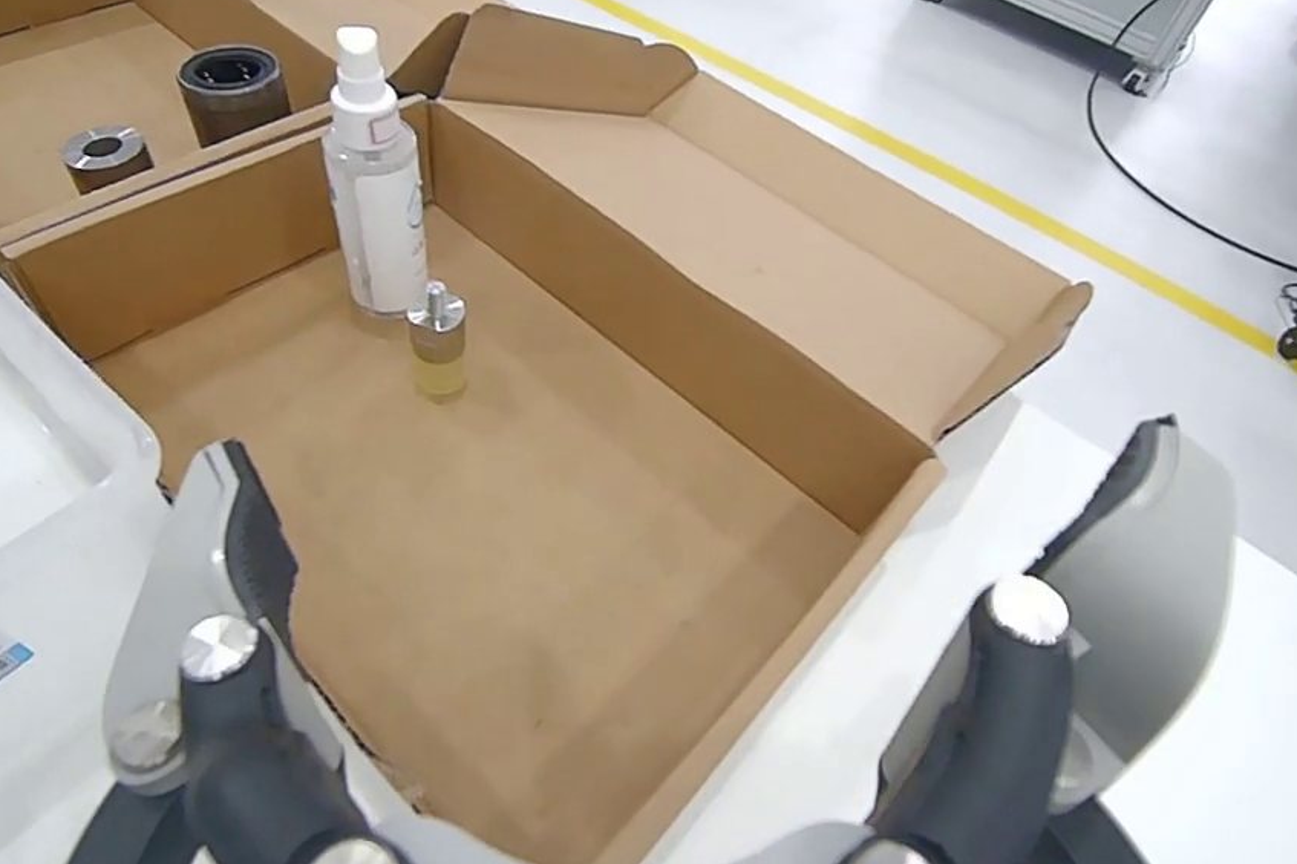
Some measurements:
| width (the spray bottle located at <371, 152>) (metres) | 0.039 |
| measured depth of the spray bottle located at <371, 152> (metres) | 0.310 |
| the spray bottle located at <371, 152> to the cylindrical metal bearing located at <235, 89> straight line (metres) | 0.124 |
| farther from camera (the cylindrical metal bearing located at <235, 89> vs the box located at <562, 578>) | cylindrical metal bearing |
